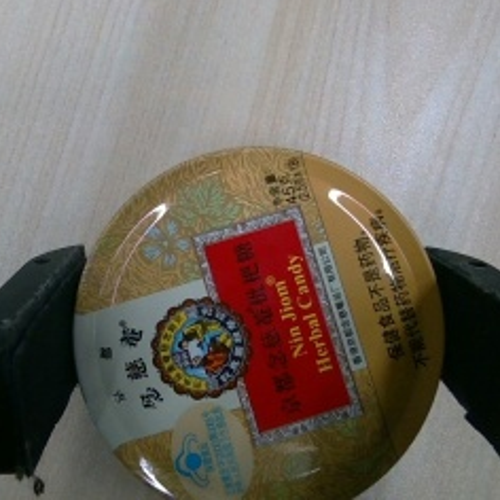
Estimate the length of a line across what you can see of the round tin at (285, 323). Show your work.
Actual span: about 6.0 cm
Endpoints: (77, 323), (441, 323)
Span in pixels = 441 - 77 = 364 px
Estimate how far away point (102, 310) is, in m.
0.075
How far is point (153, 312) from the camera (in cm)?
7.9
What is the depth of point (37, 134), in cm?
11.2
